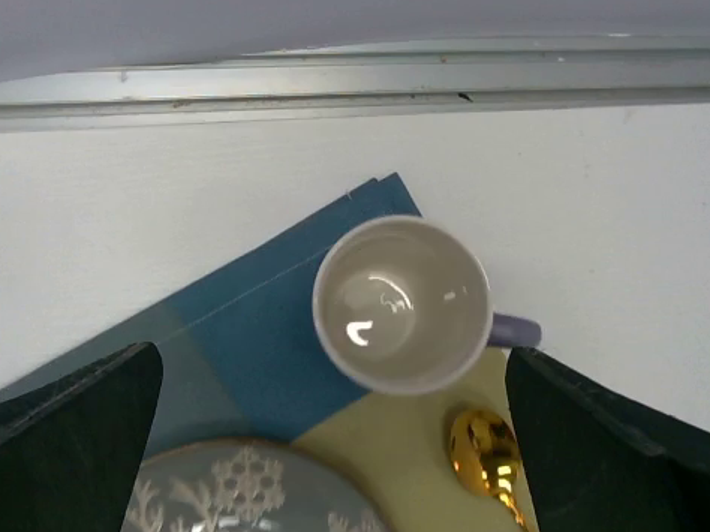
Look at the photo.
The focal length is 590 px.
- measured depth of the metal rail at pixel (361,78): 366 mm
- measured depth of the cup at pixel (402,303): 350 mm
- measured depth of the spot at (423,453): 339 mm
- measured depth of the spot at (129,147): 345 mm
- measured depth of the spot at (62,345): 325 mm
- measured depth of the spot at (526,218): 369 mm
